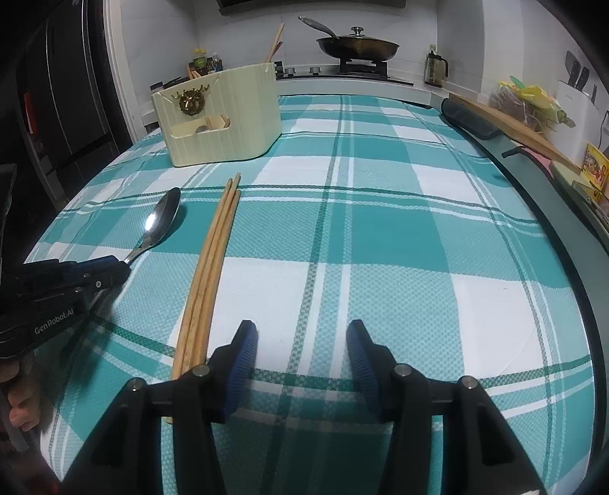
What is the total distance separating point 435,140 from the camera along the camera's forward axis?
0.309 meters

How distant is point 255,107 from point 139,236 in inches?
7.84

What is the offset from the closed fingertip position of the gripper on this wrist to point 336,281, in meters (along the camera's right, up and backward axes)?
(0.022, 0.025, -0.018)

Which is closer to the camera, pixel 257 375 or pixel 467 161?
pixel 257 375

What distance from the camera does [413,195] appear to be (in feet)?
0.666

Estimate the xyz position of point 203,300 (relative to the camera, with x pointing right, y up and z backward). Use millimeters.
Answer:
(-62, -24, -139)

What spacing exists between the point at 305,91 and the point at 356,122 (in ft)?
1.059

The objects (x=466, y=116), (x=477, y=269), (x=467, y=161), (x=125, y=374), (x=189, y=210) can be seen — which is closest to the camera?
(x=125, y=374)

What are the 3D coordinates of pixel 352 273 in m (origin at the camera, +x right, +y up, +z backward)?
(0.034, -0.007, -0.150)

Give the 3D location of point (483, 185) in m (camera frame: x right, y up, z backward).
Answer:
(0.234, 0.099, -0.218)

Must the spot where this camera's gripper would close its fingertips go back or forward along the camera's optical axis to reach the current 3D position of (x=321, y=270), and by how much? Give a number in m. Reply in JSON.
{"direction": "forward", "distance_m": 0.025}

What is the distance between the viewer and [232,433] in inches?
3.57

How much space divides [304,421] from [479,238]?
19.6 centimetres

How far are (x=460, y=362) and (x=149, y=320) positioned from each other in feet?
0.657

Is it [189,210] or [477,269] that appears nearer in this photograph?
[477,269]

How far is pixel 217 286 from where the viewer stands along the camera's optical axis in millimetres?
151

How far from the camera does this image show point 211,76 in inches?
7.44

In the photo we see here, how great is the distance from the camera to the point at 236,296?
0.146 m

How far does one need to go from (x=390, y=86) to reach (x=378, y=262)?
0.645 meters

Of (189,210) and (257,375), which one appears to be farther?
(189,210)

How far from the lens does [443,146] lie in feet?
0.953

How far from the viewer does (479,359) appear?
3.94 inches

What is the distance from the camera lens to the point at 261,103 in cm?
24.2

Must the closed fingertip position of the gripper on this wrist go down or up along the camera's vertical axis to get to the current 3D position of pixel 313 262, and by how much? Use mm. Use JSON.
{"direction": "up", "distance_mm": 37}

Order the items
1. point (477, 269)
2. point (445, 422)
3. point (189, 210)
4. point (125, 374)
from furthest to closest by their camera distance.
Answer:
point (189, 210) > point (477, 269) > point (125, 374) > point (445, 422)

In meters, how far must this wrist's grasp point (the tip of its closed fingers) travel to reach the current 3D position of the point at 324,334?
0.013

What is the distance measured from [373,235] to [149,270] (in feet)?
0.602
